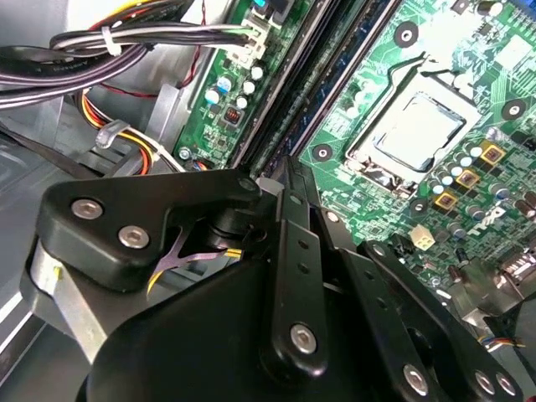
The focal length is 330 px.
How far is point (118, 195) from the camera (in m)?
0.08
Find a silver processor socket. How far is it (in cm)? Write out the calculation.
Position in the image: (416, 129)
Edges: (385, 187), (448, 71)
Apparent span = √((448 - 385)² + (187 - 71)²) = 132 px
Actual span ≈ 7.3 cm
Depth = focal length · actual span / apparent span = 330 · 7.3 / 132 = 18.2 cm
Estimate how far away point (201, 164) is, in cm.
21.1
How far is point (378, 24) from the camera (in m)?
0.16
